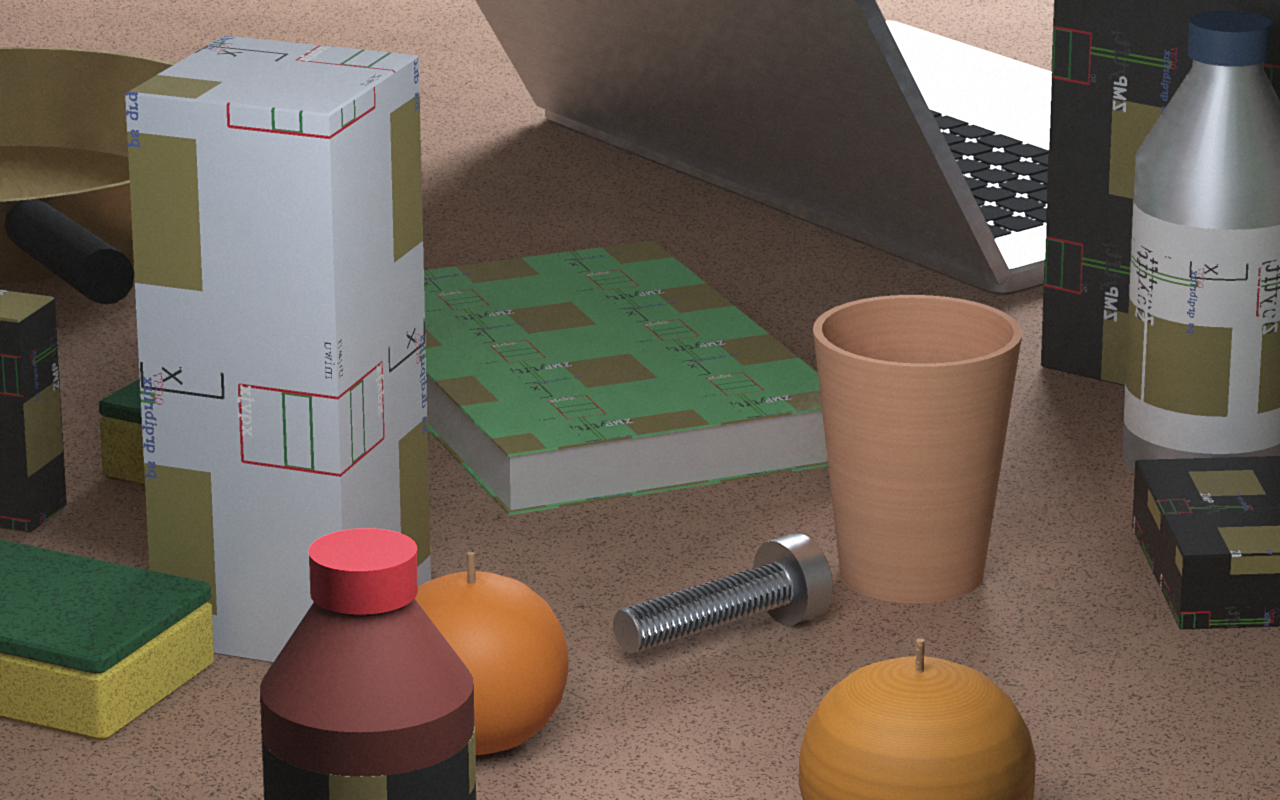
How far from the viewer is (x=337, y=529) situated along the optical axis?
133.0cm

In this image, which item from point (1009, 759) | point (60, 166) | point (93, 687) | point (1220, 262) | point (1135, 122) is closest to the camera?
point (1009, 759)

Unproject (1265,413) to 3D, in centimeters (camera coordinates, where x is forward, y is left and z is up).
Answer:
(149.4, -23.5, -0.5)

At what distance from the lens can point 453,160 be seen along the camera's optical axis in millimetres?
1885

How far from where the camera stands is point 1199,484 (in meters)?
1.432

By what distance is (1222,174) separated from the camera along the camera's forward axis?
145.8cm

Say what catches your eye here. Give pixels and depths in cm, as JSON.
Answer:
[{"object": "bottle", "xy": [1208, 257], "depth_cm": 146.8}, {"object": "box", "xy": [278, 318], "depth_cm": 131.0}]

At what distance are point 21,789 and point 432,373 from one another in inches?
13.06

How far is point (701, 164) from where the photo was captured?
1.844 meters

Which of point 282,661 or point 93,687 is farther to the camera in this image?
point 93,687

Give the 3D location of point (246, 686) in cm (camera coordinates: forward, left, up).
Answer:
(134.1, 13.2, -9.6)

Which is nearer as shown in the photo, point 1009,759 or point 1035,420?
point 1009,759

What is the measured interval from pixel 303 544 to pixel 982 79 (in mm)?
720

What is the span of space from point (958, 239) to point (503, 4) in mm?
297

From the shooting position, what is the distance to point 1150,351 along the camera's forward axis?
4.904ft

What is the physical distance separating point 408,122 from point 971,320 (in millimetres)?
221

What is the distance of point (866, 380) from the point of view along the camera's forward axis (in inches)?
53.90

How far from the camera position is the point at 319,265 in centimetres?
129.8
